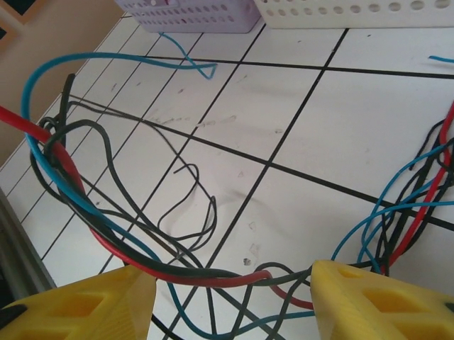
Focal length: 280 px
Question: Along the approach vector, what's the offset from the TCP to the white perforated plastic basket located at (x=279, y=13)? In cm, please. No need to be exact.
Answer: 25cm

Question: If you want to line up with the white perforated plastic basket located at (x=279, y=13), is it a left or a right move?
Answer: right

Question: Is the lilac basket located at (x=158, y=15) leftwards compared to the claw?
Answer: yes

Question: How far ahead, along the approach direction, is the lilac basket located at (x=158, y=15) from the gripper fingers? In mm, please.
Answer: 384mm

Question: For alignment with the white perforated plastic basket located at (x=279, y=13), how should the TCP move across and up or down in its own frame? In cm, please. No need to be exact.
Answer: right: 5cm and up: 9cm

